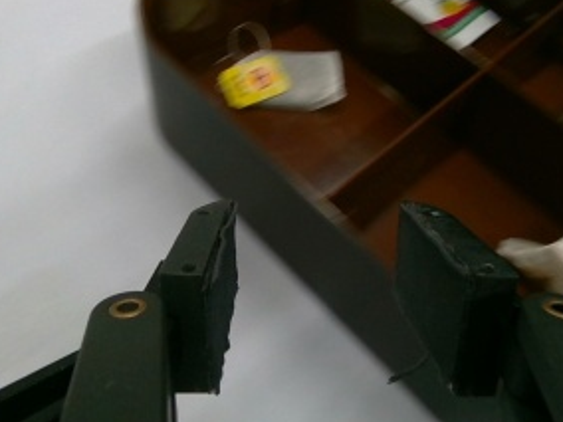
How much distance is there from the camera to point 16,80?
0.729 ft

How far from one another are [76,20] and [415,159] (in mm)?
207

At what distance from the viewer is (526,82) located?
0.891 ft

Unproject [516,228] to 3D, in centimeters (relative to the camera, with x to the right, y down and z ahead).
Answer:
(12.0, 0.9, 21.9)

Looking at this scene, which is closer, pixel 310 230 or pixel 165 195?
pixel 310 230

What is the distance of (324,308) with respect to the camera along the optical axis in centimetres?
18.8

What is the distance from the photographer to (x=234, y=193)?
0.185 metres

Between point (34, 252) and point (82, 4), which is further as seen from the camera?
point (82, 4)

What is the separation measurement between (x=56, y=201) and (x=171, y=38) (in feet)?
0.319

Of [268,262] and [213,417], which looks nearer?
[213,417]

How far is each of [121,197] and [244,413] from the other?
10.9cm

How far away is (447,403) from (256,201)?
0.104 m

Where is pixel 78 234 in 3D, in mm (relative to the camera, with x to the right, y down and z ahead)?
(-89, 10, 188)

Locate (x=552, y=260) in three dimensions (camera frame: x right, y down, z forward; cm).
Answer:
(11.7, 2.1, 18.5)

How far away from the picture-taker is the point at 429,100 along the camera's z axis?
0.237m

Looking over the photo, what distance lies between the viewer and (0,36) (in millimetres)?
234

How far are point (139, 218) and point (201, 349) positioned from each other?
138 millimetres

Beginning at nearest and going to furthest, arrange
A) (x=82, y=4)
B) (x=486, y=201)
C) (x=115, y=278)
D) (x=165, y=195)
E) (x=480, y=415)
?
(x=480, y=415)
(x=115, y=278)
(x=165, y=195)
(x=486, y=201)
(x=82, y=4)

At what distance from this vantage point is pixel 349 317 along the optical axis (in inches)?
6.82

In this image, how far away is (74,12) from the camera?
25.0 centimetres

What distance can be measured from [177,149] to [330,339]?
11.3 cm

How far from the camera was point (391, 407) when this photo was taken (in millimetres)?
172

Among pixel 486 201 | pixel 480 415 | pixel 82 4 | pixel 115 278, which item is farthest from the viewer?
pixel 82 4
